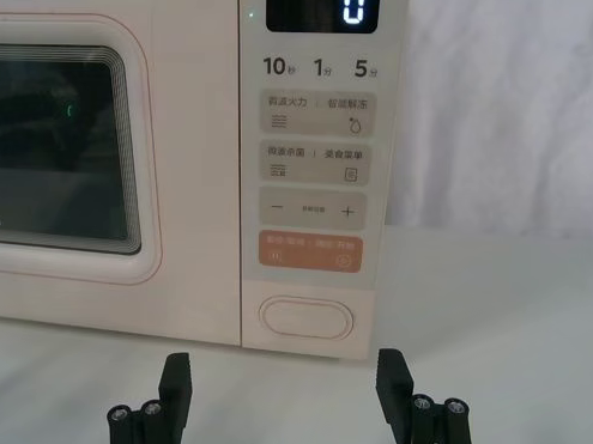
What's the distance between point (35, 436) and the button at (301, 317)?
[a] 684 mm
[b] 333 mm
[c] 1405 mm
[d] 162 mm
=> [d] 162 mm
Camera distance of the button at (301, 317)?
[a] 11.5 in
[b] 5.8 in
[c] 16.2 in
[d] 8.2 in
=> [a] 11.5 in
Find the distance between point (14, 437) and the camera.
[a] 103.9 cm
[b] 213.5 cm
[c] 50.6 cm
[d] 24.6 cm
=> [d] 24.6 cm
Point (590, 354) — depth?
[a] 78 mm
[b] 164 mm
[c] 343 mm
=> [c] 343 mm
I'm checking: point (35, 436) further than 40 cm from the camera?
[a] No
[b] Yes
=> [a] No
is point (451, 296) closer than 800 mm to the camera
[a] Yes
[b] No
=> [a] Yes
